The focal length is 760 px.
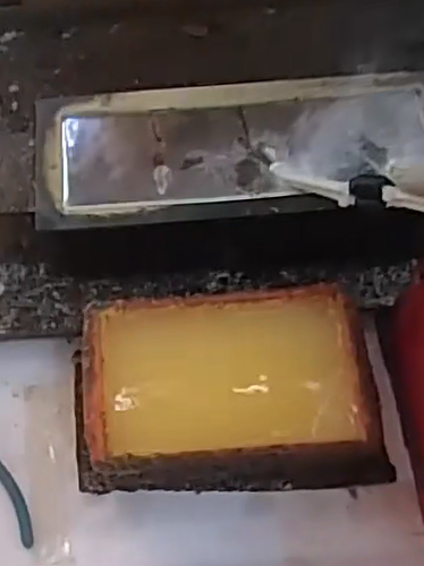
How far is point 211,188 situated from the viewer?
0.614 metres

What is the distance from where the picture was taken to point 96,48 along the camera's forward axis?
81.4 centimetres

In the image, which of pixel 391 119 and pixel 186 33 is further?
pixel 186 33

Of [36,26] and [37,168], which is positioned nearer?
[37,168]

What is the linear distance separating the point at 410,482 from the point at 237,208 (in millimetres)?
247

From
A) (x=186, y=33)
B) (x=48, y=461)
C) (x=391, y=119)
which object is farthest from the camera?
(x=186, y=33)

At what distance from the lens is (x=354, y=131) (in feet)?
2.116

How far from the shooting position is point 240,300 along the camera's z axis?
1.918 ft

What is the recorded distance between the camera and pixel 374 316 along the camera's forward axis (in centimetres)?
65.4

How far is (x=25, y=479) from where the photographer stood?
0.553m

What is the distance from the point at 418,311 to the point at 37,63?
48.3 centimetres

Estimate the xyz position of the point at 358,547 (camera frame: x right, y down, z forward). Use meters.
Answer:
(0.105, 0.190, 0.539)

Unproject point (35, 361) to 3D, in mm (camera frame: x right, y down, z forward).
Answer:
(-145, 65, 609)

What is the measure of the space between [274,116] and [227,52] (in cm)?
18.4

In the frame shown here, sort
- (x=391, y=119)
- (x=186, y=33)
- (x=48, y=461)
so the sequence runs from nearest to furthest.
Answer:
(x=48, y=461), (x=391, y=119), (x=186, y=33)

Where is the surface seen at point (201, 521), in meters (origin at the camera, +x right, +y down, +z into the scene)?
(-0.008, 0.178, 0.552)

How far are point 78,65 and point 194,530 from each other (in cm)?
49.7

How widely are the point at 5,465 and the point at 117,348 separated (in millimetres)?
127

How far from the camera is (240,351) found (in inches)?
22.32

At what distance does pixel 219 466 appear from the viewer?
1.734 feet

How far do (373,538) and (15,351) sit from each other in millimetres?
314

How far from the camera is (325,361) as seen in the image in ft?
1.841

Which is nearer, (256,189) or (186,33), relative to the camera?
(256,189)
